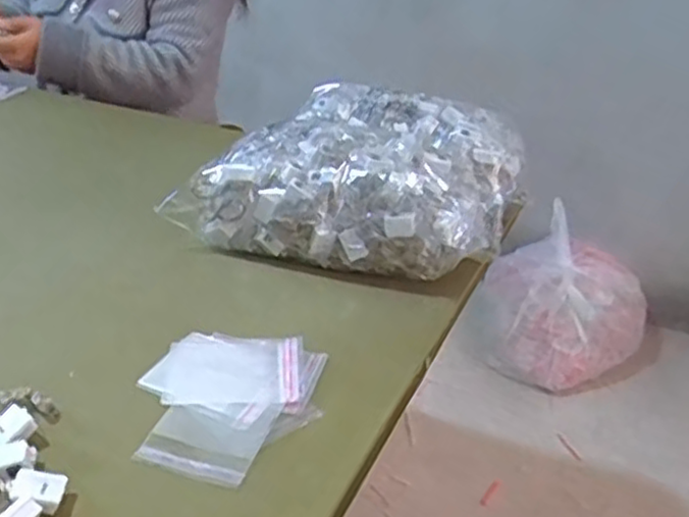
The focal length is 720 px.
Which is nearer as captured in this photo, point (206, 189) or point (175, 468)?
point (175, 468)

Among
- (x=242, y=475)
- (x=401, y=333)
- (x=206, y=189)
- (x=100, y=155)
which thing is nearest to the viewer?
(x=242, y=475)

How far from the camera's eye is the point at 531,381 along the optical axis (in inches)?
48.63

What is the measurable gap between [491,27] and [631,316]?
55.0cm

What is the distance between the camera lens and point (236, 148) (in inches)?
24.47

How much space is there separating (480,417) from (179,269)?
741 mm

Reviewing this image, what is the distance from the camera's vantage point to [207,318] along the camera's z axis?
53.7 cm

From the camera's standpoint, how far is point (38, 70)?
94.6cm

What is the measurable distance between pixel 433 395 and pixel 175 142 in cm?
64.3

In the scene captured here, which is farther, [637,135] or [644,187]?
[644,187]

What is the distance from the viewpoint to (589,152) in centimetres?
124.6

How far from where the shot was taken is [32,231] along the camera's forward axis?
0.616 meters

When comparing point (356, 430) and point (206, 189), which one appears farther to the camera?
point (206, 189)

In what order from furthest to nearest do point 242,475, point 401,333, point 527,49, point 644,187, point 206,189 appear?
point 644,187
point 527,49
point 206,189
point 401,333
point 242,475

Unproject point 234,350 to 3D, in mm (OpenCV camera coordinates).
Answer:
(-77, 65, 503)

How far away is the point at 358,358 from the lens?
52.1cm

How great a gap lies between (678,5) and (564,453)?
0.676 m

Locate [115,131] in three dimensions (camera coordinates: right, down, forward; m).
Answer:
(-0.262, -0.146, 0.816)

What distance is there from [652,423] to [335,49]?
0.880 meters

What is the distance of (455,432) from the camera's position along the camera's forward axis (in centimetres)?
115.4

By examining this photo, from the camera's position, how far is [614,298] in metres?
1.230

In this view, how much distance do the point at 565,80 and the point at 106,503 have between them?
35.68 inches

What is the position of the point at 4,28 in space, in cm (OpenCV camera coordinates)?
(-44.2, -29.9, 92.5)
